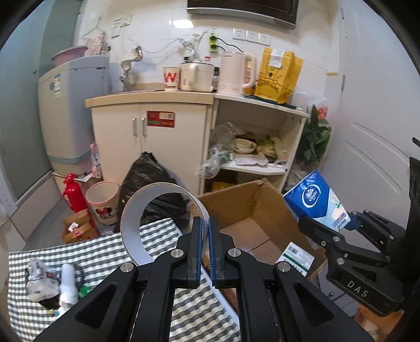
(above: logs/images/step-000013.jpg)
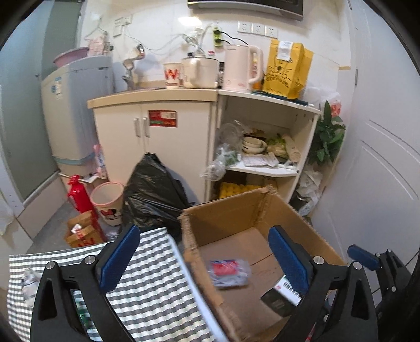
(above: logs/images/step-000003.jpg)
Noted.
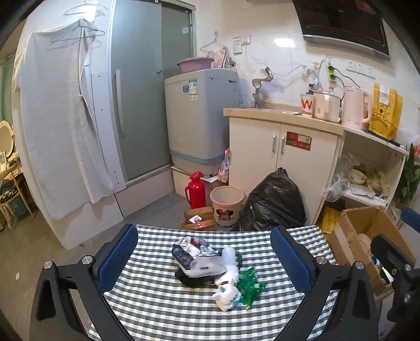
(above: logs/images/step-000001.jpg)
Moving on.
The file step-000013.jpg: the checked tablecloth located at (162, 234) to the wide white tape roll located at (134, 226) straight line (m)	0.24
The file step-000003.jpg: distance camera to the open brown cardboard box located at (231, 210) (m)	0.36
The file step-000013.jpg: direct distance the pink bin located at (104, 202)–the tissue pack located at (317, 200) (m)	1.00
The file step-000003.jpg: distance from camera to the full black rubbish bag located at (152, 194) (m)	0.77
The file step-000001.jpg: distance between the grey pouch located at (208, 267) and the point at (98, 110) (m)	1.13
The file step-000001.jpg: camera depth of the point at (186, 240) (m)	0.35
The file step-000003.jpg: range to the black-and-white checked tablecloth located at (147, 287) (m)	0.26
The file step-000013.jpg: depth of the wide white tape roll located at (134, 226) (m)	0.14
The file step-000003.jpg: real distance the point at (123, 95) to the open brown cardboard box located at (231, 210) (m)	0.71
